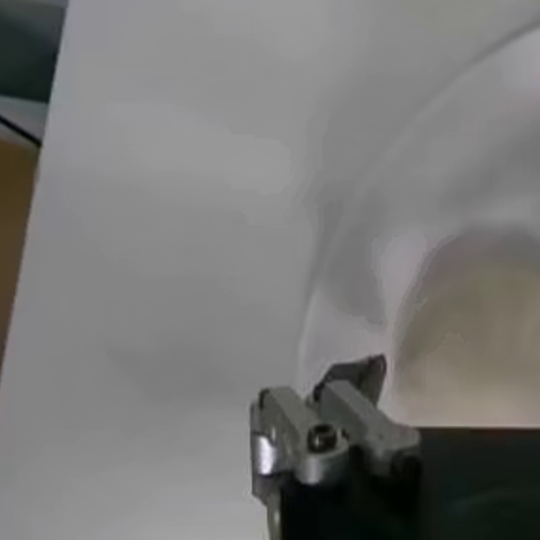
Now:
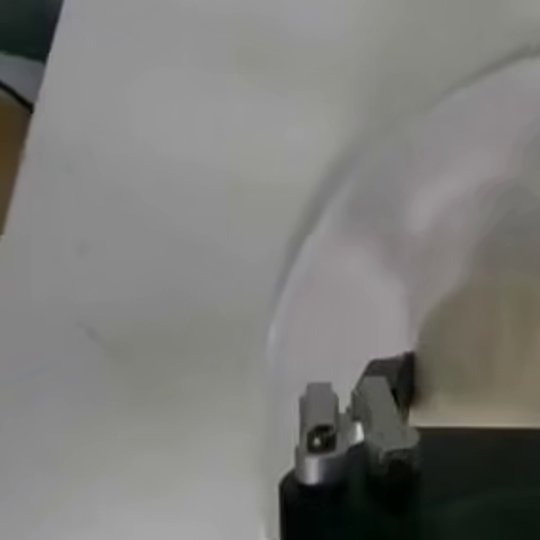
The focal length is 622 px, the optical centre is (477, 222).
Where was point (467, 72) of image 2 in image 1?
[476, 45]
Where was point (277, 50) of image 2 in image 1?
[277, 40]
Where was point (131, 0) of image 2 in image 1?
[124, 3]
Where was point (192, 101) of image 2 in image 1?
[194, 100]
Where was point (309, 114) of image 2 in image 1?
[316, 103]
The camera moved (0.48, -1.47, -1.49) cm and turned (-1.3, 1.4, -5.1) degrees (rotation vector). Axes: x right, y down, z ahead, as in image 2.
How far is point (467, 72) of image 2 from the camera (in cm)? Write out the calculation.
Match in image 1: (476, 45)
Lens distortion: small
Corrected for the turn = (476, 45) rotated by (1.3, -1.4, 5.1) degrees = (477, 30)
Parallax in y = 30 - 72 = -42 px
Pixels from centre = 30 - 222 = -192 px
Depth = (focal length * move down - pixels from centre * move ahead) / parallax = (622 * (-1.47) - (-192) * (-1.49)) / (-42) = (-914.34 - 286.08) / (-42) = -1200.42 / (-42) = 28.6 cm
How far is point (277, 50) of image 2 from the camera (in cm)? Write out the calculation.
Match in image 1: (277, 40)
Lens distortion: small
Corrected for the turn = (277, 40) rotated by (1.3, -1.4, 5.1) degrees = (277, 5)
Parallax in y = 5 - 50 = -45 px
Pixels from centre = 5 - 222 = -217 px
Depth = (focal length * move down - pixels from centre * move ahead) / parallax = (622 * (-1.47) - (-217) * (-1.49)) / (-45) = (-914.34 - 323.33) / (-45) = -1237.67 / (-45) = 27.5 cm
